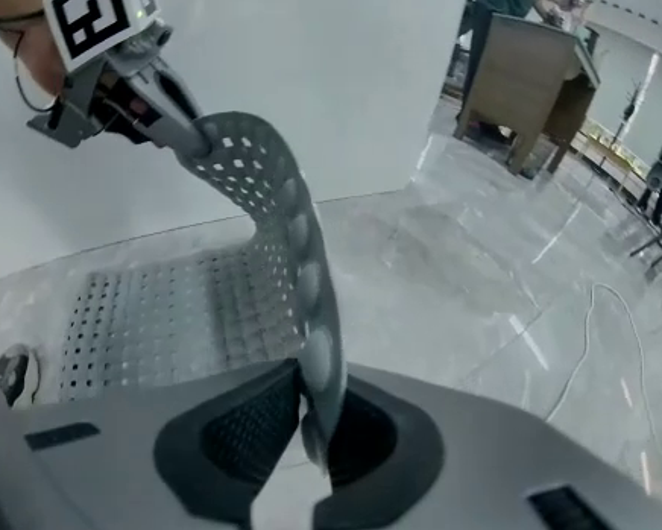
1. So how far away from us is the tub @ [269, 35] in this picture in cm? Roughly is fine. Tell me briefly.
The distance from the camera to the tub @ [269, 35] is 26 centimeters.
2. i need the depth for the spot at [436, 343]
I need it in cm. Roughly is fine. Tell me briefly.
The estimated depth of the spot at [436, 343] from the camera is 37 centimeters.
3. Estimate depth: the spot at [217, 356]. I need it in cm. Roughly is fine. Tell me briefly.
Along the camera's viewing axis, the spot at [217, 356] is 30 centimeters out.
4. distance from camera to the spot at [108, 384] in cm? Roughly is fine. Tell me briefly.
The camera sees the spot at [108, 384] at a depth of 23 centimeters.
